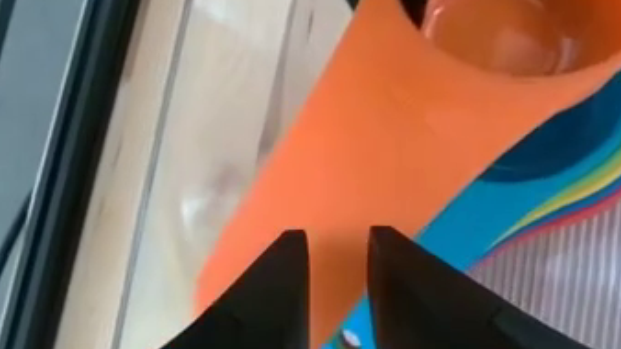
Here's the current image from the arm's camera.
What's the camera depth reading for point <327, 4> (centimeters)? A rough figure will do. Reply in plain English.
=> About 28 centimeters.
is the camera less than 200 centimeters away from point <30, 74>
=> yes
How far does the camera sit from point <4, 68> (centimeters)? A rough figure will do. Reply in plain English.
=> Maybe 170 centimeters.
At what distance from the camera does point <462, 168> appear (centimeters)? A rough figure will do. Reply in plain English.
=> 13 centimeters, roughly.
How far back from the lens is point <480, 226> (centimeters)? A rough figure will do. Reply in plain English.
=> The camera is 16 centimeters from point <480, 226>.
